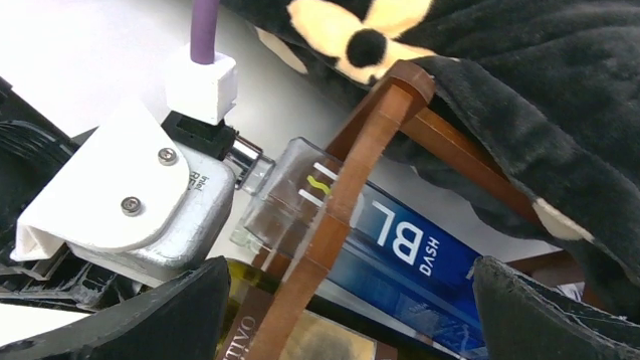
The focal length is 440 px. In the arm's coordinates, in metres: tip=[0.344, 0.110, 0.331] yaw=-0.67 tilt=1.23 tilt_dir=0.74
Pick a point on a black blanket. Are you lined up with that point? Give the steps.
Black blanket: pixel (605, 70)
Spot straight below the gripper: (288, 290)
Gap right in the picture ≈ 0.158 m
Gap up in the picture ≈ 0.123 m
Picture right, in the arm's axes = (cos(yaw), sin(yaw)) = (cos(-0.67), sin(-0.67)) = (0.784, -0.621)
Picture up, in the arm's axes = (-sin(yaw), cos(yaw)) = (0.621, 0.784)
Move = gap right * picture right + gap up * picture up = 0.158 * (0.784, -0.621) + 0.123 * (0.621, 0.784) = (0.200, -0.002) m
Target = tip + move = (0.344, 0.110) + (0.200, -0.002) = (0.544, 0.108) m
Length of the move = sqrt(0.200^2 + (-0.002)^2) = 0.200 m
Lined up (within 0.02 m)? 0.200 >= 0.02, so no
